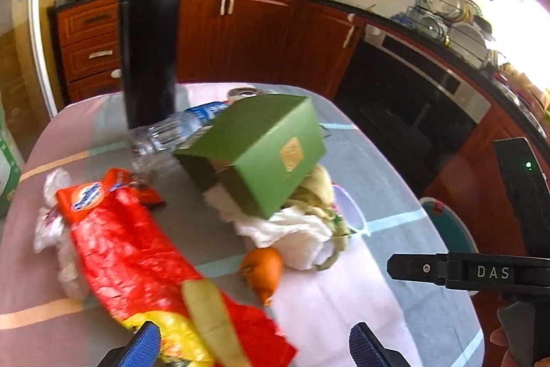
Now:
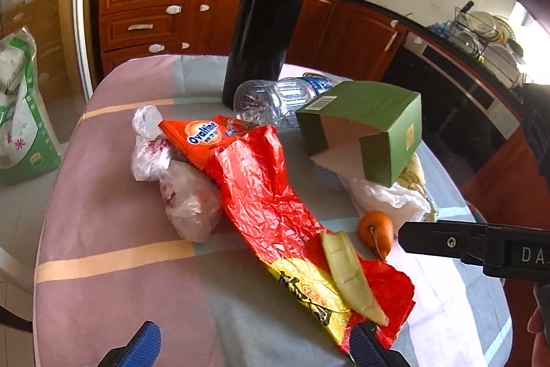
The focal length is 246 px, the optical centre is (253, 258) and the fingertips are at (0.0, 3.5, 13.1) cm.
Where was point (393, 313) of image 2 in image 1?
[261, 363]
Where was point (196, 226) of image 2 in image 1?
[75, 288]
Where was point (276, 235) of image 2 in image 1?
[137, 290]
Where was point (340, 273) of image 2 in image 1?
[203, 323]
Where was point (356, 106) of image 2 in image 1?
[217, 138]
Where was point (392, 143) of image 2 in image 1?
[249, 173]
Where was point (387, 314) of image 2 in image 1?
[253, 364]
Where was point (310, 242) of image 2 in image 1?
[176, 292]
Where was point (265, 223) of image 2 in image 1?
[126, 281]
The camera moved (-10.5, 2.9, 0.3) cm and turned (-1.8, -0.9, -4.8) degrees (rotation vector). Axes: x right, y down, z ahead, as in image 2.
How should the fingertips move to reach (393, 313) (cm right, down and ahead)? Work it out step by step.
Same point in image 1: (261, 363)
Lens distortion: too large to triangulate
Depth by eye ≈ 16.7 cm
Right of the camera ≈ 10.9 cm
Down from the camera ≈ 4.2 cm
From the fingertips = (right, down, depth) - fingertips = (10.9, 4.2, 16.7) - (0.0, 3.5, 13.1) = (10.9, 0.7, 3.6) cm
Between the fingers? no
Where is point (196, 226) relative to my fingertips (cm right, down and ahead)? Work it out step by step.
Same point in image 1: (75, 288)
Lens distortion: too large to triangulate
Depth by eye ≈ 15.9 cm
Right of the camera = (x - centre x) × depth / focal length = (196 - 253) × 15.9 / 246 = -3.7 cm
Down from the camera = (y - centre y) × depth / focal length = (226 - 258) × 15.9 / 246 = -2.1 cm
From the fingertips = (right, down, depth) - fingertips = (-3.7, -2.1, 15.9) - (0.0, 3.5, 13.1) = (-3.7, -5.6, 2.8) cm
Between the fingers? no
